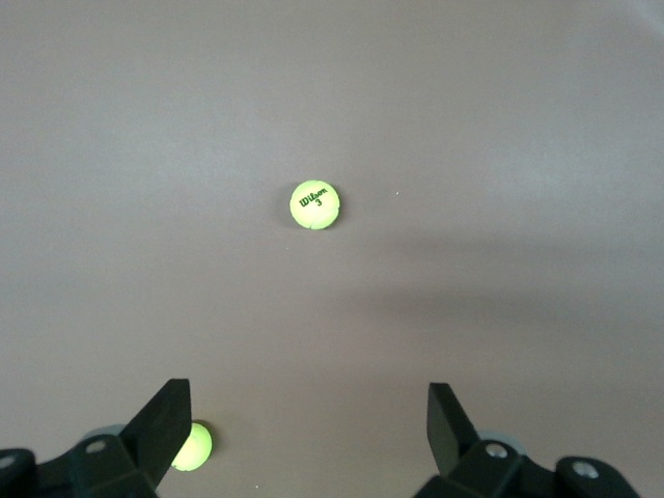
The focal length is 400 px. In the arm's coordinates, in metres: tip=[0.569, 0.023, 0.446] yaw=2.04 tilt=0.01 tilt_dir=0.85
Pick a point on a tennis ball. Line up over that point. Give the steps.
Tennis ball: at (314, 201)
Where the gripper would land: (327, 265)
Offset right in the image ≈ -0.014 m
Offset up in the image ≈ 0.094 m
Image right, in the arm's axes = (cos(yaw), sin(yaw)) = (cos(2.04), sin(2.04)) = (-0.452, 0.892)
Image up, in the arm's axes = (-sin(yaw), cos(yaw)) = (-0.892, -0.452)
Move = offset right × image right + offset up × image up = -0.014 × (-0.452, 0.892) + 0.094 × (-0.892, -0.452) = (-0.078, -0.055) m
Target = tip + move = (0.569, 0.023) + (-0.078, -0.055) = (0.491, -0.032) m
Distance to move = √((-0.078)² + (-0.055)²) = 0.095 m
Lined up already (within 0.02 m)? 0.095 ≥ 0.02, so no
